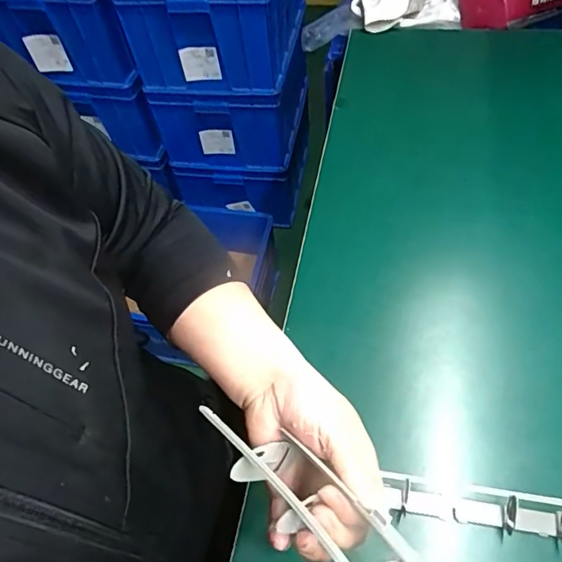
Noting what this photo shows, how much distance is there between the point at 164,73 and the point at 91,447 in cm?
129.2

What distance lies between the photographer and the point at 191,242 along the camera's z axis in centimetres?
39.6

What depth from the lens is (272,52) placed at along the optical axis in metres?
1.290

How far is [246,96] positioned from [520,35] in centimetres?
70.9

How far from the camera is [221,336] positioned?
1.116 ft

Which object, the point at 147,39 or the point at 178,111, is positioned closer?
the point at 147,39

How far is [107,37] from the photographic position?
1.285m

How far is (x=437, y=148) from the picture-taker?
0.894 meters

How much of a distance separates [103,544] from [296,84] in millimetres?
1740

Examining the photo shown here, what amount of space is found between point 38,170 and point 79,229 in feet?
0.127

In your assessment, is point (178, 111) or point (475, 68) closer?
point (475, 68)

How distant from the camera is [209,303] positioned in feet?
1.152

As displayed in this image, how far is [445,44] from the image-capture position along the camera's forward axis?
93.3cm

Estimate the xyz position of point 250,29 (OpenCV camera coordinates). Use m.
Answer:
(-0.077, -0.631, 1.192)

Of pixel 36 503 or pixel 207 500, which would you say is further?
pixel 207 500

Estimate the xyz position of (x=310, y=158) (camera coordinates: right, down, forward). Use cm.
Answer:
(12.0, -49.8, 193.3)

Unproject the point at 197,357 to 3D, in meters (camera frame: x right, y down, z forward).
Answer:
(-0.061, 0.056, 0.350)

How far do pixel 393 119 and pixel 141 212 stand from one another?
70.9cm

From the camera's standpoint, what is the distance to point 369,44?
97.8cm

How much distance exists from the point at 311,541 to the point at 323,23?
40.62 inches

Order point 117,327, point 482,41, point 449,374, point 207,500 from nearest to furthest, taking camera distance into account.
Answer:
point 117,327 → point 207,500 → point 449,374 → point 482,41

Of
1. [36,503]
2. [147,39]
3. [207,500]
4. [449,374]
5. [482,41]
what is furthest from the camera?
[147,39]

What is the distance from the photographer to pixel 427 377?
54.1 centimetres
